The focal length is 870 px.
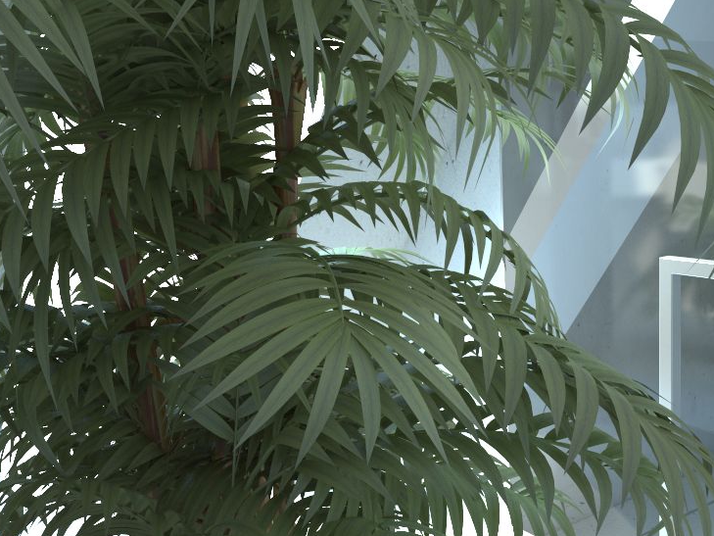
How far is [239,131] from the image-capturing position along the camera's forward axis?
841 millimetres

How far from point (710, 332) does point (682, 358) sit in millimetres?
95

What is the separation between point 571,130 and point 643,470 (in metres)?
1.38

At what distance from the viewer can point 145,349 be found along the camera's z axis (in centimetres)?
75

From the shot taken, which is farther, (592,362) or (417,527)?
(417,527)

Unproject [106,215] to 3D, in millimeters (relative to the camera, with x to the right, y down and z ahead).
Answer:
(-194, -41, 682)

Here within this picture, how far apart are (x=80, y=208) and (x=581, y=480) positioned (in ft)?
1.43

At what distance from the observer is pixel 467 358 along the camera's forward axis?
70 centimetres

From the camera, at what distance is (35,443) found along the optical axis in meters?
0.71

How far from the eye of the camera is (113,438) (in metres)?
0.80

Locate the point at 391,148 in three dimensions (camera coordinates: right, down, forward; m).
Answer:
(0.03, -0.09, 0.66)

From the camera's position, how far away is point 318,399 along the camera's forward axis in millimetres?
444

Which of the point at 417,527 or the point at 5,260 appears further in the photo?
the point at 417,527

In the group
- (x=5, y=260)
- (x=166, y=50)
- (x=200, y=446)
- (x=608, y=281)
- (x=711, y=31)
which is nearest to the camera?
(x=5, y=260)

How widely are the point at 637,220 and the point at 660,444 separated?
1.36 metres

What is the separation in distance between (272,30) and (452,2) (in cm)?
19

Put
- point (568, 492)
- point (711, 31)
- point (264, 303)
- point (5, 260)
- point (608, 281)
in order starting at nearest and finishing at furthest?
point (264, 303), point (5, 260), point (711, 31), point (608, 281), point (568, 492)

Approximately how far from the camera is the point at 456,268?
240 cm

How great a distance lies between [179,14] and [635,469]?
40 centimetres

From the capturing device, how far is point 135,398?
83 cm

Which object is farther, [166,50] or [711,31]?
[711,31]

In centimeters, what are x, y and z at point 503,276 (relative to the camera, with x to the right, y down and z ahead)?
(38, 2, 225)

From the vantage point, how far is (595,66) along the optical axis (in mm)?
935
